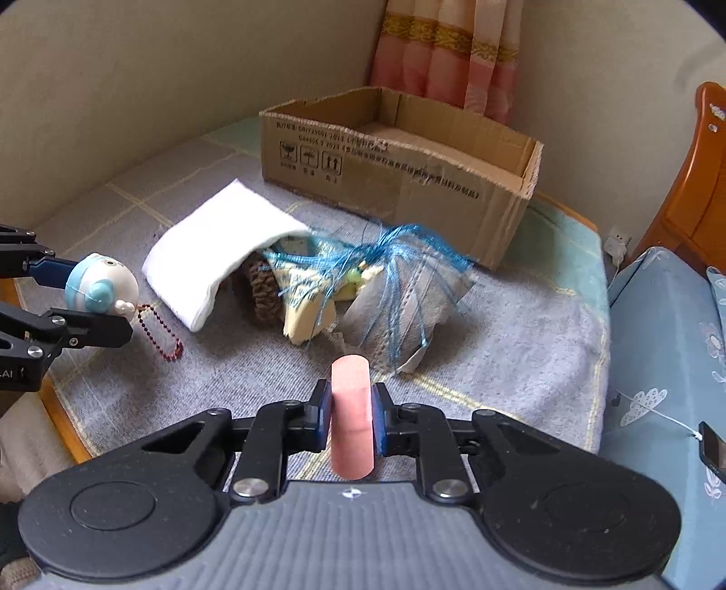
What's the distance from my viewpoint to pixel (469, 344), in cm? 21.9
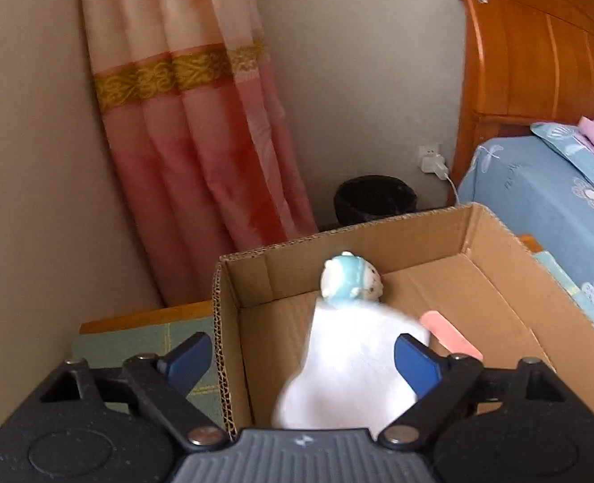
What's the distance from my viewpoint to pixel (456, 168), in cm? 102.6
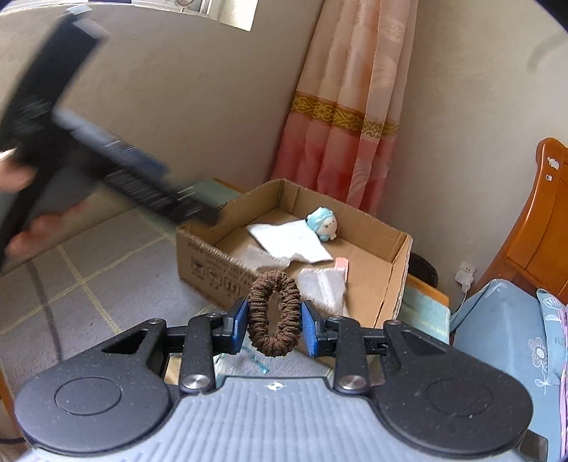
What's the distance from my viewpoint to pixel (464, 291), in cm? 96.8
